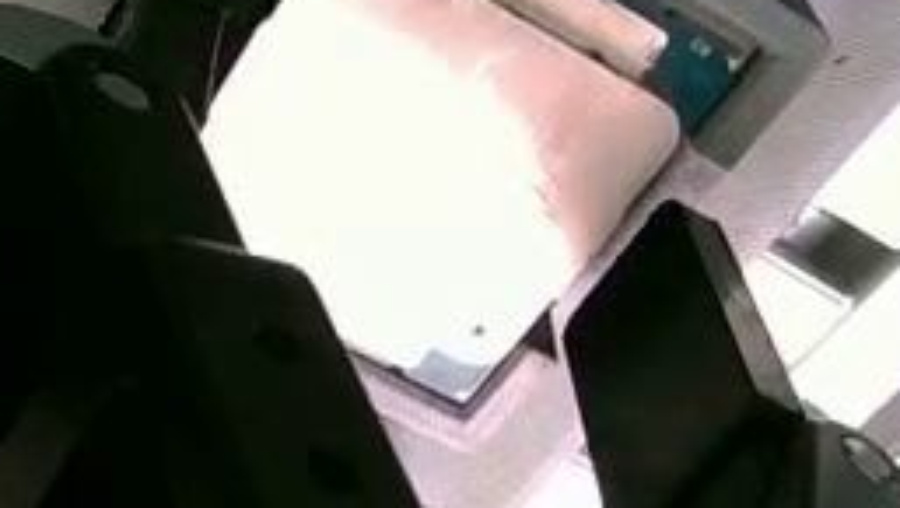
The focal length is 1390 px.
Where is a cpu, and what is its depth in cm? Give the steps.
Location: (425, 159)
Edges: (245, 47), (578, 274)
Span in pixels = sqrt((578 - 245)^2 + (274 - 47)^2) = 403 px
Real span ≈ 4.3 cm
Depth = focal length * real span / span in pixels = 1390 * 4.3 / 403 = 14.8 cm
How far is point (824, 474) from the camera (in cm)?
11.4
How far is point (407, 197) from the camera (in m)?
0.146
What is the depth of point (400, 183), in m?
0.145
